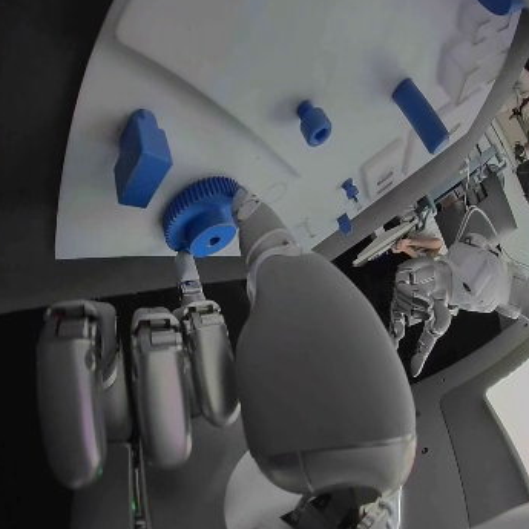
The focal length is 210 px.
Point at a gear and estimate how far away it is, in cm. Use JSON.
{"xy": [201, 216], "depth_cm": 12.1}
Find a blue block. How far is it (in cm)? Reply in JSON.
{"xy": [140, 157], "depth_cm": 5.5}
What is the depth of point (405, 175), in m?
0.24
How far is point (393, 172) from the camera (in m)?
0.21
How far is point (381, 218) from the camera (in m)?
0.49
